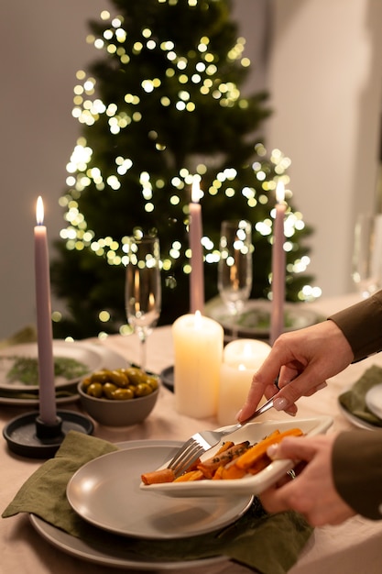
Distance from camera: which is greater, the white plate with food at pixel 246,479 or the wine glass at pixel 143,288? The wine glass
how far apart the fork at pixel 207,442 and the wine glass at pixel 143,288 1.1 feet
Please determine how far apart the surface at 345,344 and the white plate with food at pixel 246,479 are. 1.1 feet
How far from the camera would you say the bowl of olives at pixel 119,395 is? 4.6 feet
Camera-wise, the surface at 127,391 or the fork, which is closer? The fork
